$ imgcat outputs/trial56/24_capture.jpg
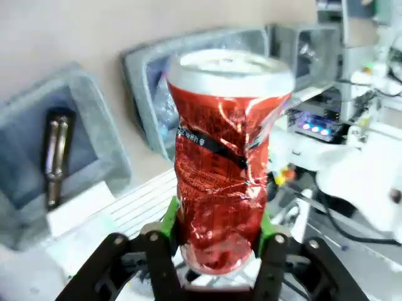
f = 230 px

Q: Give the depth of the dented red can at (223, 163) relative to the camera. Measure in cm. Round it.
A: 10 cm
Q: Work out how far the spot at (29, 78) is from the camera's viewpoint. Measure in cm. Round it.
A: 29 cm
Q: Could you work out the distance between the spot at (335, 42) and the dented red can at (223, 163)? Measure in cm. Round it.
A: 79 cm
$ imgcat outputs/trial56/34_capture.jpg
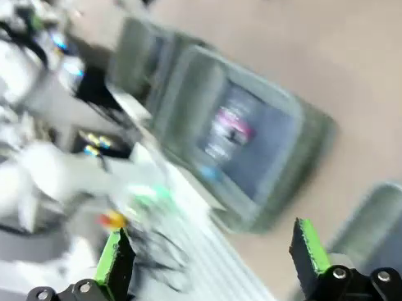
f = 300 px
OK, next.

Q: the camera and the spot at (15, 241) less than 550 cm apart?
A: Yes
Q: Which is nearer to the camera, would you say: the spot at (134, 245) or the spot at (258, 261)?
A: The spot at (258, 261)
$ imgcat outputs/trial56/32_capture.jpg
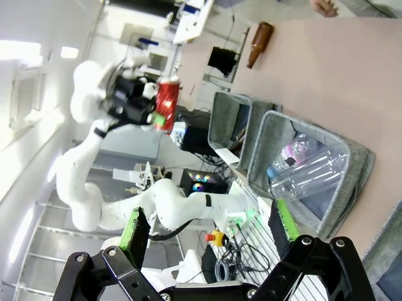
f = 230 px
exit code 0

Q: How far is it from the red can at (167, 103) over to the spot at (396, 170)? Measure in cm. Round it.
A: 52 cm
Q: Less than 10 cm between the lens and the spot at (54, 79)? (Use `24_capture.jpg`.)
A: No
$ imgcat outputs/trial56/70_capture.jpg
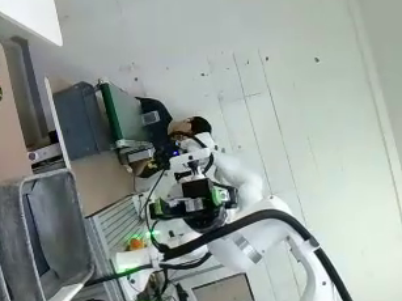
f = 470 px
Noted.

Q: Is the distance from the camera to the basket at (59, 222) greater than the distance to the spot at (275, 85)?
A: No
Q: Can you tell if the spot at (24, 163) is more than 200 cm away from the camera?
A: No
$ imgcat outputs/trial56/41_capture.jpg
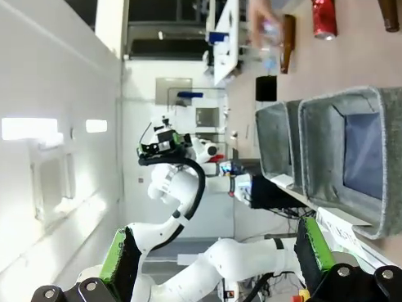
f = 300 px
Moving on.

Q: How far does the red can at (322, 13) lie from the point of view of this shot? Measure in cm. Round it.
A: 61 cm
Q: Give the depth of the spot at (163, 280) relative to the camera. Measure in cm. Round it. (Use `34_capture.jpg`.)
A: 87 cm
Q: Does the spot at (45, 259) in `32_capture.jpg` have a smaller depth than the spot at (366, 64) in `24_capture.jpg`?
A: No
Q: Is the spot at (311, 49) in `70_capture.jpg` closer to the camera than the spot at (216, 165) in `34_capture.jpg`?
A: No
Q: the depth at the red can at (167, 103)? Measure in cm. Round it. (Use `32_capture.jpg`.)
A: 53 cm
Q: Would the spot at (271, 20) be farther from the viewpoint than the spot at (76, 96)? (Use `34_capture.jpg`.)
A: No
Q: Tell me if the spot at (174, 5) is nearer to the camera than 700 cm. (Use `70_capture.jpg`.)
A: Yes
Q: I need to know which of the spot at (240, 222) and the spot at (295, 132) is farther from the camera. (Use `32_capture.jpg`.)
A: The spot at (240, 222)
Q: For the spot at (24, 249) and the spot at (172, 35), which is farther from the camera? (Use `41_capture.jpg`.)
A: The spot at (172, 35)
